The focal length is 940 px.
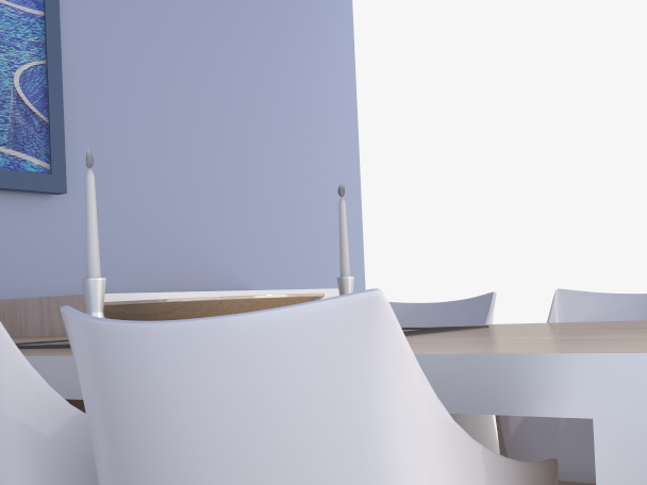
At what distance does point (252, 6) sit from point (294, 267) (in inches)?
46.0

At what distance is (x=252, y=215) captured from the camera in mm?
4096

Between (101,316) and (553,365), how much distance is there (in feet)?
2.84

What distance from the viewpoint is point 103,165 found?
3.43 m

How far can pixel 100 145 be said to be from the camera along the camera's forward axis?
11.2 feet

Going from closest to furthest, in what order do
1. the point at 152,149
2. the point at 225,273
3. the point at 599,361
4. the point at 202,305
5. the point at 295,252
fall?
the point at 599,361 → the point at 202,305 → the point at 152,149 → the point at 225,273 → the point at 295,252

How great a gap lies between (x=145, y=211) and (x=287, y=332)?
2.82 m

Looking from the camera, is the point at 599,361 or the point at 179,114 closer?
the point at 599,361

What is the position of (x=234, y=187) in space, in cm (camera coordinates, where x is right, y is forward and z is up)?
(-38, 401, 23)

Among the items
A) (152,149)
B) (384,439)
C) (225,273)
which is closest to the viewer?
(384,439)

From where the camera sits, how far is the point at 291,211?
4.32 metres

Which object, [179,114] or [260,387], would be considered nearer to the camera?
[260,387]

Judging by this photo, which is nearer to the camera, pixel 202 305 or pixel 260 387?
pixel 260 387

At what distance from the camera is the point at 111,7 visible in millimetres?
3524

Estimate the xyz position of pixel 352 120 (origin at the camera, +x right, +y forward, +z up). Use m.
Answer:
(0.15, 4.79, 0.61)

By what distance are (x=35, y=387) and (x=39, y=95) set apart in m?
2.13

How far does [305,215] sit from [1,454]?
10.7ft

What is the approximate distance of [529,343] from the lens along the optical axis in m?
1.22

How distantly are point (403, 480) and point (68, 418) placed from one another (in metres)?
0.57

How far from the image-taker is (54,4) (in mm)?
3220

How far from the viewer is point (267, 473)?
871 millimetres

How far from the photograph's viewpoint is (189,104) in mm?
3829

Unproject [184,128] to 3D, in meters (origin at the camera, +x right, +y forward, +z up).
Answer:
(-0.56, 3.79, 0.46)
